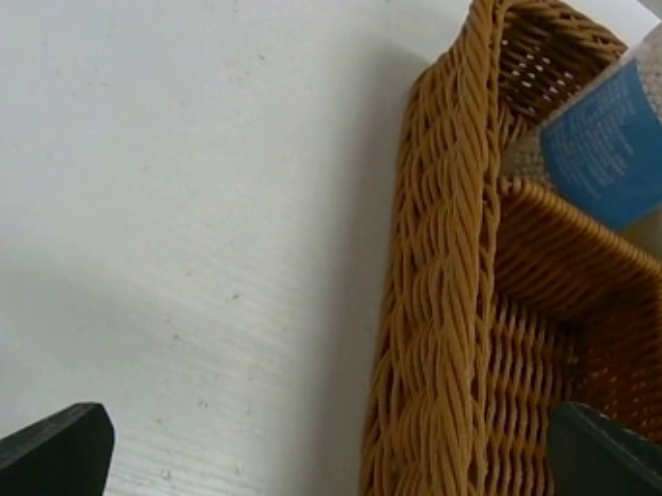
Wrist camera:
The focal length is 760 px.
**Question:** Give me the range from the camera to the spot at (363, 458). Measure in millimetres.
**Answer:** Maybe 255mm.

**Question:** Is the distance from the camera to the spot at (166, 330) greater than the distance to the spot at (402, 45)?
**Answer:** No

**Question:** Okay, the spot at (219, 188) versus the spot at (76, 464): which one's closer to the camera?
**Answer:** It looks like the spot at (76, 464) is nearer.

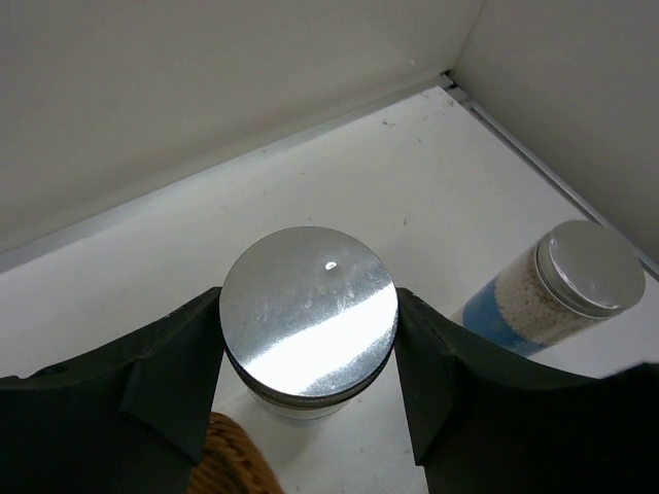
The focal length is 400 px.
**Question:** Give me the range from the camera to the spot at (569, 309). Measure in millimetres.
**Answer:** Maybe 219mm.

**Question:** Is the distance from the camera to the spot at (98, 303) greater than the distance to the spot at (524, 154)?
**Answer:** No

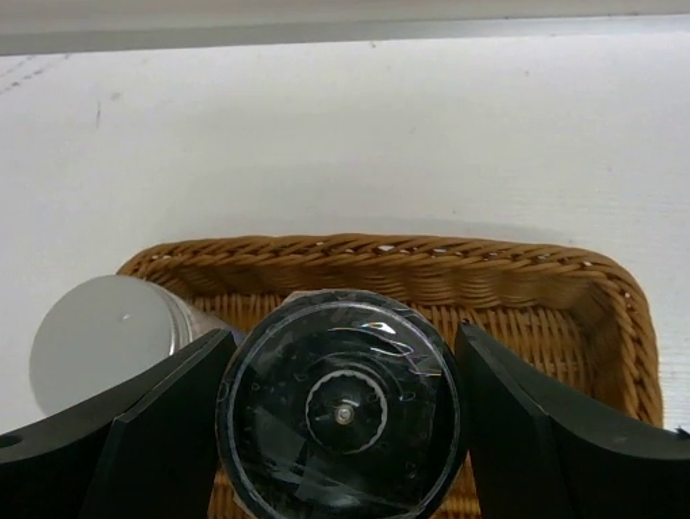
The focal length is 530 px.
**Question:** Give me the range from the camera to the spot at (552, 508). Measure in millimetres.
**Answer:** Maybe 73mm.

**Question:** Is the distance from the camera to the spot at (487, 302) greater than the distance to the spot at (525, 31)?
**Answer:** No

